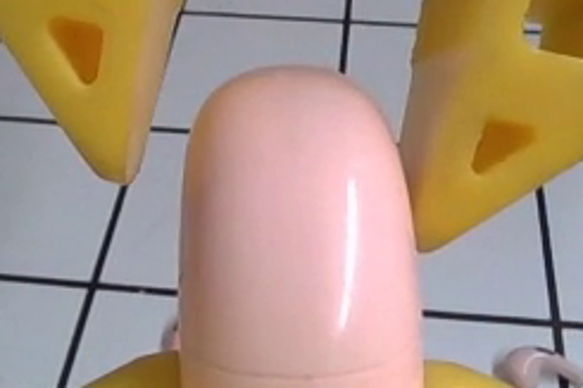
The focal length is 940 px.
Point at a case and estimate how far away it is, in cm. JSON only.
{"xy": [298, 284], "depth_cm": 7.3}
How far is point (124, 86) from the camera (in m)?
0.09
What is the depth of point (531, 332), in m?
0.39
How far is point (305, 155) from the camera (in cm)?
7.9
